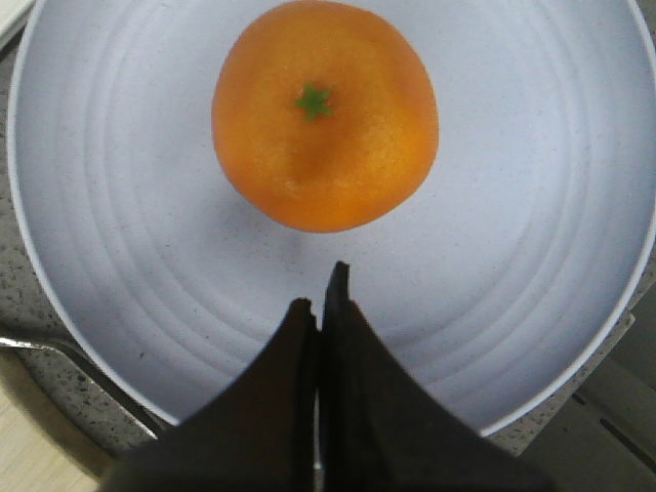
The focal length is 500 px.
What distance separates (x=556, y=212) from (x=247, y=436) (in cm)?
17.1

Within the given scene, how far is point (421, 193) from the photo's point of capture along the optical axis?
0.20 metres

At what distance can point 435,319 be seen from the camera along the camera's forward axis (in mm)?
199

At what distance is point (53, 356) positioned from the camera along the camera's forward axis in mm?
193

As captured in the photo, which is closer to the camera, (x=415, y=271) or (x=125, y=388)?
(x=125, y=388)

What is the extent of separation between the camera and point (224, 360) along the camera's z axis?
0.645 feet

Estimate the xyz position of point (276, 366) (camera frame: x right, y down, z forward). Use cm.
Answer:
(-0.9, 2.4, 8.5)

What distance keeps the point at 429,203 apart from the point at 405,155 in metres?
0.06

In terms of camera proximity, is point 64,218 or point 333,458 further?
point 64,218

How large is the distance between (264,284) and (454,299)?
0.07 meters

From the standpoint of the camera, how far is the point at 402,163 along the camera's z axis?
14.3 cm

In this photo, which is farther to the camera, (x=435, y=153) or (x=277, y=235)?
(x=277, y=235)

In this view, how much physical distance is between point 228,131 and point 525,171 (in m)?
0.12

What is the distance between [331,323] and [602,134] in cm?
13.5

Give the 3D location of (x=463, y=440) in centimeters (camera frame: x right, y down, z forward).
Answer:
(1.7, 2.8, 6.5)

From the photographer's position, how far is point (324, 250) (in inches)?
7.84

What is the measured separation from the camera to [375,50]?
0.14 metres

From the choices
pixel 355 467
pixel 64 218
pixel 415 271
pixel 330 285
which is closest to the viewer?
pixel 355 467

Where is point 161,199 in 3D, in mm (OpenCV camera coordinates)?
(-66, -9, 198)

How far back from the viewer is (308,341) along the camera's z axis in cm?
10.3

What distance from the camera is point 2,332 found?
191 mm

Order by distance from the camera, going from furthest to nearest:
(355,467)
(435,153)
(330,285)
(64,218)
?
(64,218) > (435,153) > (330,285) > (355,467)

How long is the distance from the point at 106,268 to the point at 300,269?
0.238ft
